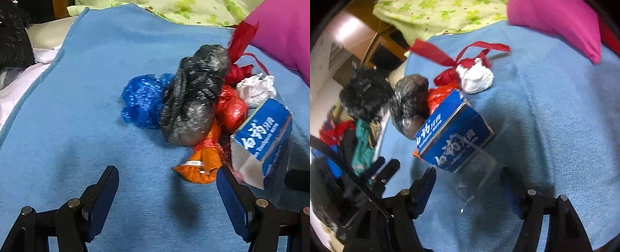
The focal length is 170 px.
depth at the white crumpled tissue at 257,88: 0.213 m
point 79,9 ↔ the blue toothpaste box at 265,139 distance: 0.795 m
the grey-black plastic bag at 192,97 vs the blue bag at 144,100 nearer: the grey-black plastic bag
the orange wrapper at 203,159 camera distance: 0.168 m
measured depth of the blue toothpaste box at 265,139: 0.141 m
camera-to-blue blanket at 82,128 distance: 0.232 m
